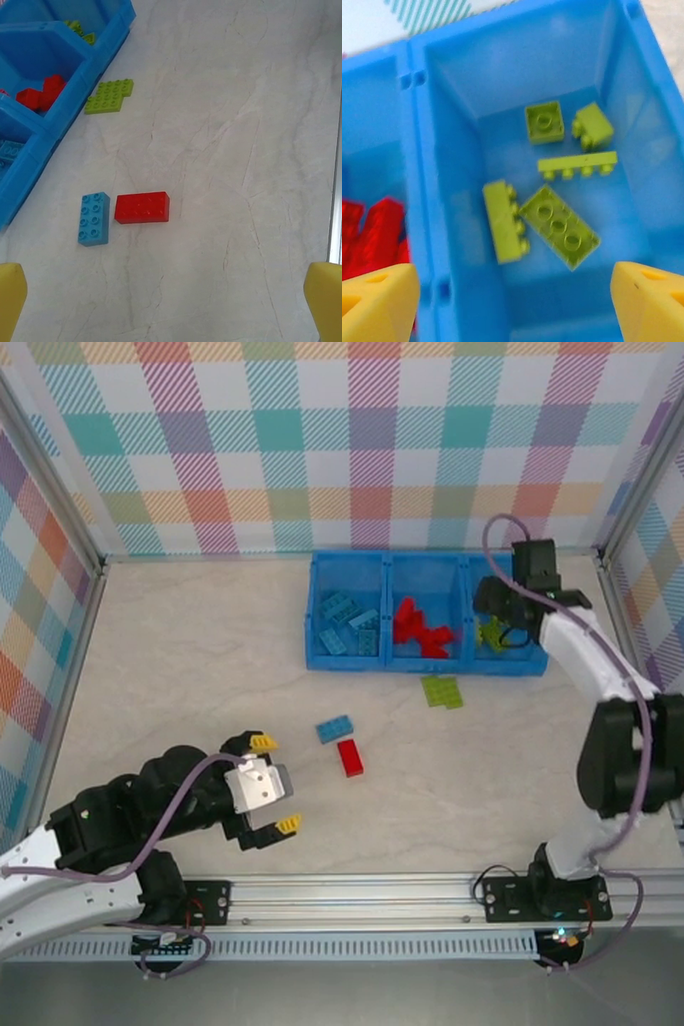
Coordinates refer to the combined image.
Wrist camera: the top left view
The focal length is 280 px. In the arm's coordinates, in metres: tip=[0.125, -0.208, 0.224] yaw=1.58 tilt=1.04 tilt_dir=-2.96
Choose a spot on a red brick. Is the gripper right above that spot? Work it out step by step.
Red brick: pixel (142, 208)
Where the gripper would land: (228, 322)
Error right in the picture ≈ -0.084 m
Error up in the picture ≈ 0.122 m
Picture right, in the arm's axes = (cos(yaw), sin(yaw)) = (cos(1.58), sin(1.58)) = (-0.009, 1.000)
Picture up, in the arm's axes = (-sin(yaw), cos(yaw)) = (-1.000, -0.009)
Move = error right · picture right + error up · picture up = -0.084 · (-0.009, 1.000) + 0.122 · (-1.000, -0.009) = (-0.121, -0.085) m
Goal = tip + move = (0.125, -0.208) + (-0.121, -0.085) = (0.004, -0.293) m
Distance to move = √((-0.121)² + (-0.085)²) = 0.148 m
Lined up (within 0.02 m)? 0.148 ≥ 0.02, so no
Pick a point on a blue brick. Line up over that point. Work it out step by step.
Blue brick: pixel (93, 219)
Where the gripper would land: (228, 322)
Error right in the picture ≈ -0.147 m
Error up in the picture ≈ 0.114 m
Picture right, in the arm's axes = (cos(yaw), sin(yaw)) = (cos(1.58), sin(1.58)) = (-0.009, 1.000)
Picture up, in the arm's axes = (-sin(yaw), cos(yaw)) = (-1.000, -0.009)
Move = error right · picture right + error up · picture up = -0.147 · (-0.009, 1.000) + 0.114 · (-1.000, -0.009) = (-0.113, -0.148) m
Goal = tip + move = (0.125, -0.208) + (-0.113, -0.148) = (0.012, -0.356) m
Distance to move = √((-0.113)² + (-0.148)²) = 0.186 m
Lined up before the move (within 0.02 m)? 0.186 ≥ 0.02, so no
